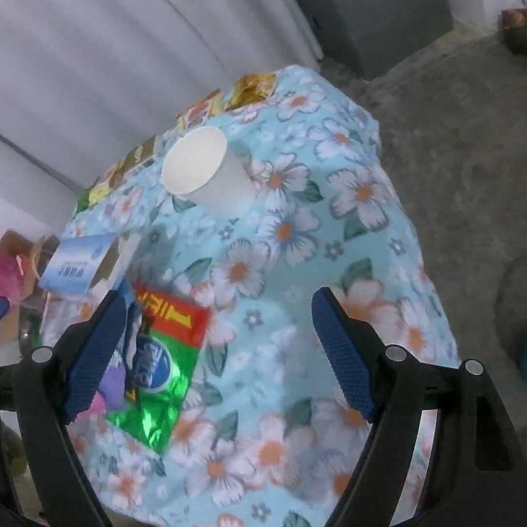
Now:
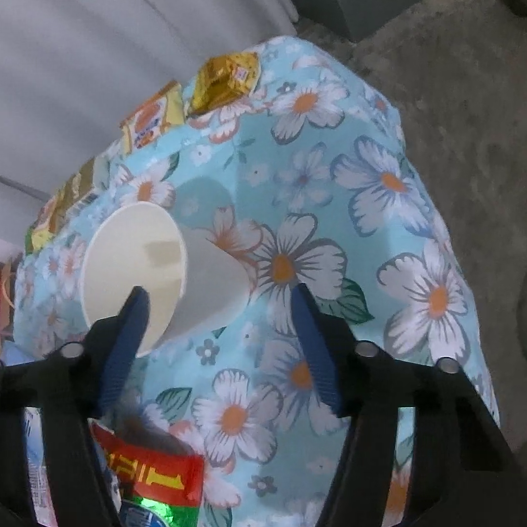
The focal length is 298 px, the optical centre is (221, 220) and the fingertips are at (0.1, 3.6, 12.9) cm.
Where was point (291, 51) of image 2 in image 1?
[297, 74]
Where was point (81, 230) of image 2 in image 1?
[139, 182]
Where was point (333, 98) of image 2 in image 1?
[315, 99]
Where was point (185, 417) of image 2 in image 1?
[204, 280]
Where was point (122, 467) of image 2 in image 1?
[150, 303]
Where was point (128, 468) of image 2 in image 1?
[154, 304]
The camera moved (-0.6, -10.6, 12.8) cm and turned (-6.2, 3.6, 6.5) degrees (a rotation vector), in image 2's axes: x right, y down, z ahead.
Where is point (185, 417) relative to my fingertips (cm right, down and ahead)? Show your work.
In image 1: (204, 280)
Lens distortion: too large to triangulate
Estimated depth ≈ 16.9 cm
Right of the camera ≈ -2.4 cm
Down from the camera ≈ 13.4 cm
Offset = (right, down, depth) - fingertips = (-2.4, 13.4, 16.9) - (0.1, 3.6, 12.9) = (-2.5, 9.8, 4.0) cm
Between the fingers? no
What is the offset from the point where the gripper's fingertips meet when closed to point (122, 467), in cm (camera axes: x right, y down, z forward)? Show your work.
In image 1: (150, 303)
Lens distortion: too large to triangulate
Estimated depth ≈ 13.7 cm
Right of the camera ≈ -6.5 cm
Down from the camera ≈ 16.3 cm
Offset = (right, down, depth) - fingertips = (-6.5, 16.3, 13.7) - (0.1, 3.6, 12.9) = (-6.6, 12.7, 0.8) cm
Between the fingers? no
